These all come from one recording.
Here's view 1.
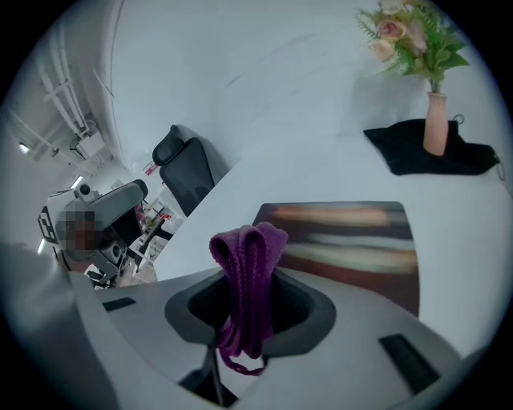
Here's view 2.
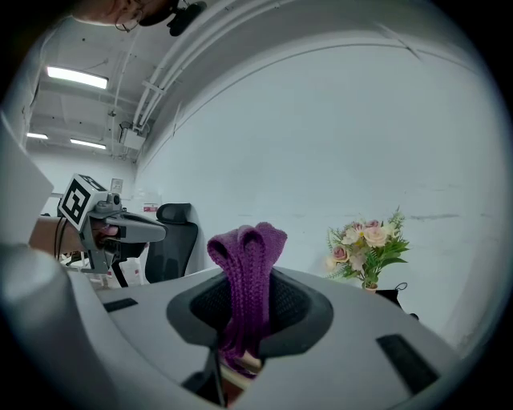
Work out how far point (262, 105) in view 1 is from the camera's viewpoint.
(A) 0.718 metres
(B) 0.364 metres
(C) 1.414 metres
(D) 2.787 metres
B
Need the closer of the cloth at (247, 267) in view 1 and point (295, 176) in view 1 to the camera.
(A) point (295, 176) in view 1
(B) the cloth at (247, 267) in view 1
B
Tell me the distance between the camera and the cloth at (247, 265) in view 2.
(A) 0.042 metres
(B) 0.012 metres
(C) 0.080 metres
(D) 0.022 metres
C
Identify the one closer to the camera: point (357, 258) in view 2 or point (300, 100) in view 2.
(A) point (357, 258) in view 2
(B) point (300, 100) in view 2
A
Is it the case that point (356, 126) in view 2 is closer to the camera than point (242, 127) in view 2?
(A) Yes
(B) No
A
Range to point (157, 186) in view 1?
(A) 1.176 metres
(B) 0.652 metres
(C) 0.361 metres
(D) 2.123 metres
A
